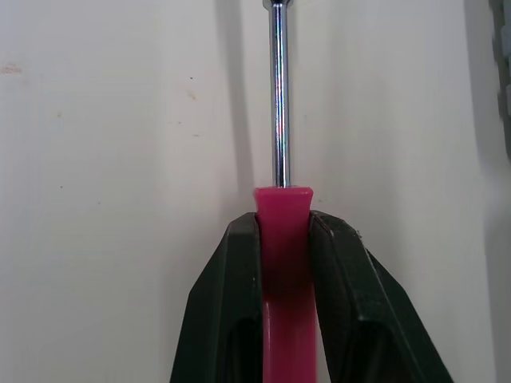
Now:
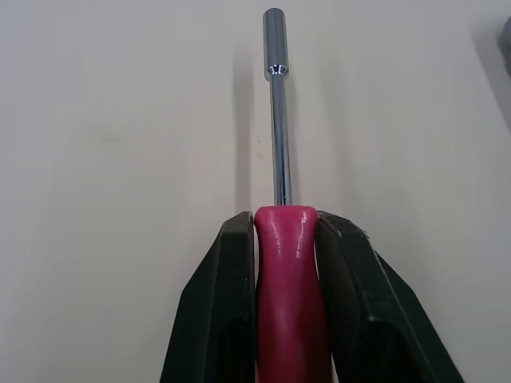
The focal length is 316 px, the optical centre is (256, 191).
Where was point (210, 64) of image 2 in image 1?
out of view
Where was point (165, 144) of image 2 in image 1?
[98, 82]
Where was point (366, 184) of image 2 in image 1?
[319, 138]
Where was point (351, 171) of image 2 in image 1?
[305, 122]
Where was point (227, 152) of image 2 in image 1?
[170, 96]
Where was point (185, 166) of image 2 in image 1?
[122, 111]
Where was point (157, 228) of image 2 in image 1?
[95, 182]
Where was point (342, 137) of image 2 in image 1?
[300, 81]
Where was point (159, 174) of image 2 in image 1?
[93, 120]
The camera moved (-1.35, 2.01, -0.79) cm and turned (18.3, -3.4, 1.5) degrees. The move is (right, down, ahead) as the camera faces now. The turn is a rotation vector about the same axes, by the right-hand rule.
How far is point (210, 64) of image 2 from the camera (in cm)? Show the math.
Same point in image 1: out of view, so can't triangulate
Estimated depth ≈ 15.1 cm
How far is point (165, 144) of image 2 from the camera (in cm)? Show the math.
Same point in image 1: (98, 82)
Lens distortion: small
Corrected for the turn = (98, 82) rotated by (-18.3, 3.4, -1.5) degrees = (127, 192)
Parallax in y = 192 - 144 = 48 px
Pixels from centre = 192 - 191 = 1 px
Depth = (focal length × move down - pixels from centre × move ahead) / parallax = (316 × 2.01 - 1 × (-0.79)) / 48 = (635.16 - (-0.79)) / 48 = 635.95 / 48 = 13.2 cm
